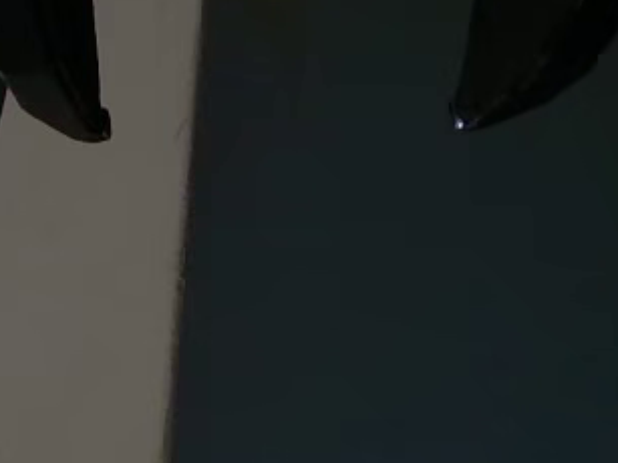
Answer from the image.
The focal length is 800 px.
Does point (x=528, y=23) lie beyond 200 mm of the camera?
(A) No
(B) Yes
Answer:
A
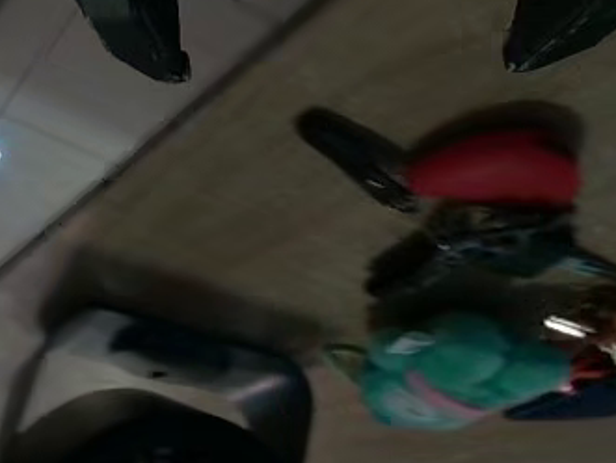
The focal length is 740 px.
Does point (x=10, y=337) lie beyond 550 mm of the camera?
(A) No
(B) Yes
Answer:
A
